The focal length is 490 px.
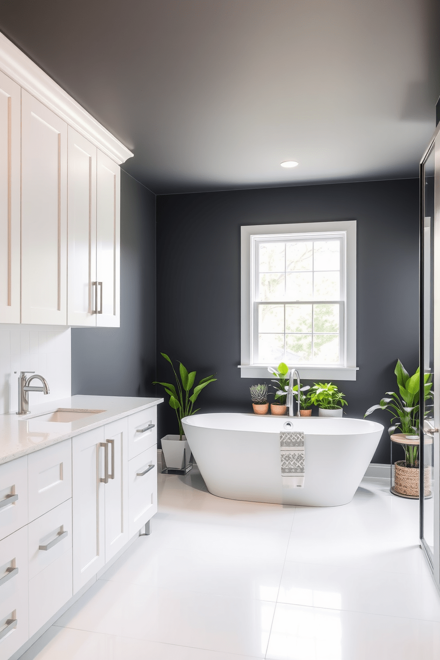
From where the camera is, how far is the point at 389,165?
12.9 ft

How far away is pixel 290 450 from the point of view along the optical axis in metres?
3.47

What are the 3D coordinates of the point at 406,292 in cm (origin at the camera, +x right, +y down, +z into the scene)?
(163, -32, 429)

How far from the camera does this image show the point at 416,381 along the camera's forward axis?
3.94 m

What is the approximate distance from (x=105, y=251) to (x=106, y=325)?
0.47 m

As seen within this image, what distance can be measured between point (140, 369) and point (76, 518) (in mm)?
2348

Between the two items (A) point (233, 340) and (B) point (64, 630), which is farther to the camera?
(A) point (233, 340)

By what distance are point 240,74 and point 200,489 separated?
9.89 feet

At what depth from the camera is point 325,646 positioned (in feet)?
6.60

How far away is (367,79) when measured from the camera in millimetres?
2547

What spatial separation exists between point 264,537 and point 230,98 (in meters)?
2.62

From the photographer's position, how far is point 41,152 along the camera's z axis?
7.69 ft

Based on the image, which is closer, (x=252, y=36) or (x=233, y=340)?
(x=252, y=36)

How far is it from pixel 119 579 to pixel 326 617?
41.5 inches

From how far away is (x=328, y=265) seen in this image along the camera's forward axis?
14.9 feet

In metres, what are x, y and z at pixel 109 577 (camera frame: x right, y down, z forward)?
(-0.58, 1.29, 2.57)

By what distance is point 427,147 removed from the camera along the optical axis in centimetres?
269

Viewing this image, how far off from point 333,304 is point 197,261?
136 centimetres

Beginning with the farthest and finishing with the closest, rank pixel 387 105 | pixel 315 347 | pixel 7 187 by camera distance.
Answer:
pixel 315 347 → pixel 387 105 → pixel 7 187

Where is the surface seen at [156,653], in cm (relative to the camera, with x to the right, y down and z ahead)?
(-25, 129, 196)

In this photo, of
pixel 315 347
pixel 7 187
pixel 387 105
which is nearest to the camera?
pixel 7 187

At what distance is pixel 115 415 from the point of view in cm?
255
